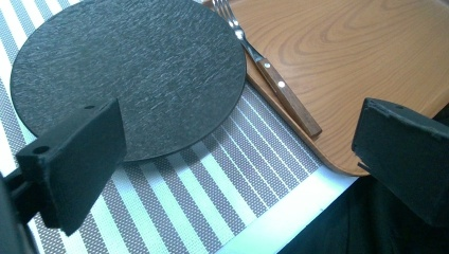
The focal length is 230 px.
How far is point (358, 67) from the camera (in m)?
0.27
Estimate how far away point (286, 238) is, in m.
0.18
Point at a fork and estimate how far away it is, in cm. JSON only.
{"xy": [294, 108], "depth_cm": 22.6}
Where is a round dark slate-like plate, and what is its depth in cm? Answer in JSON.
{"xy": [150, 53], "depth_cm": 23.4}
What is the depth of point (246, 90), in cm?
24.1
